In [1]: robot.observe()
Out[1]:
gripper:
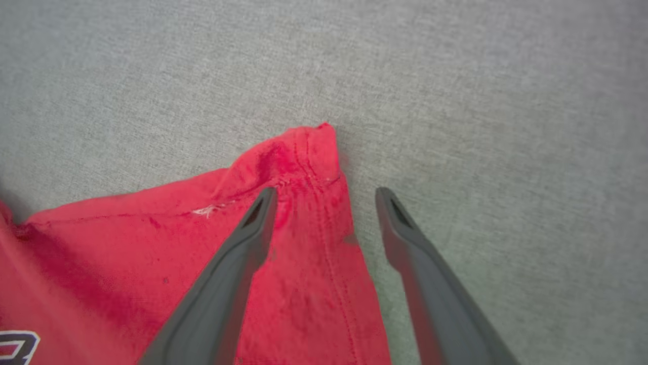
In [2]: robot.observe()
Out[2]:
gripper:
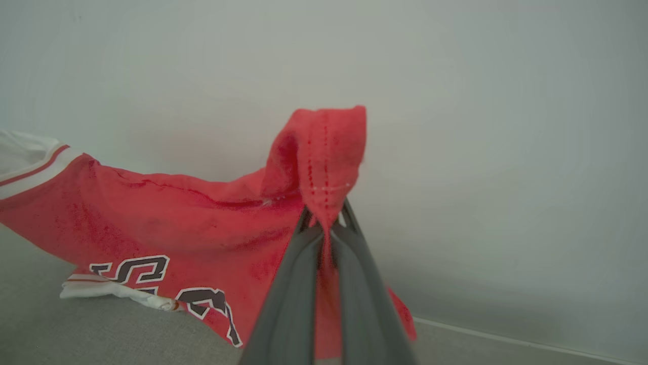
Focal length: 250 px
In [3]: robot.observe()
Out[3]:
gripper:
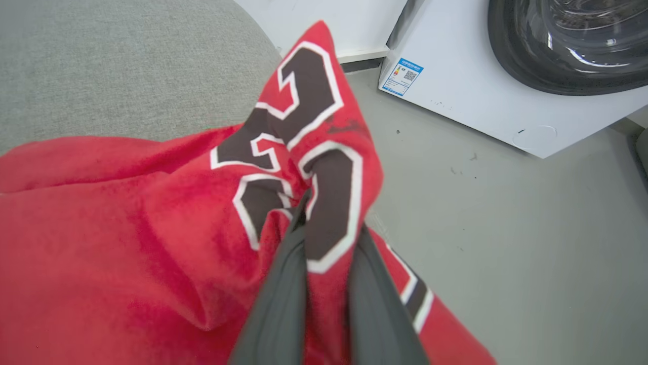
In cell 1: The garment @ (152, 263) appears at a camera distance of 13.8 cm.
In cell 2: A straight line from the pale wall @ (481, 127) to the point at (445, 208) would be 10.9 cm long.
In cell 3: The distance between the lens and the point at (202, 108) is 18.0 cm.
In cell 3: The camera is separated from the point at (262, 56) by 23.9 cm.
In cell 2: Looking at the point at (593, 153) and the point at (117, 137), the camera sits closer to the point at (593, 153).
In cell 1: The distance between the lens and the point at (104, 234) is 14.5 cm.
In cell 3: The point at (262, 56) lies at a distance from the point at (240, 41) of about 2.7 cm.
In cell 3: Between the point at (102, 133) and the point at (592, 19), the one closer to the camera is the point at (102, 133).
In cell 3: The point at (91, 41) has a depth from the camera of 18.1 cm.
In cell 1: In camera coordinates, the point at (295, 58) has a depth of 13.7 cm.
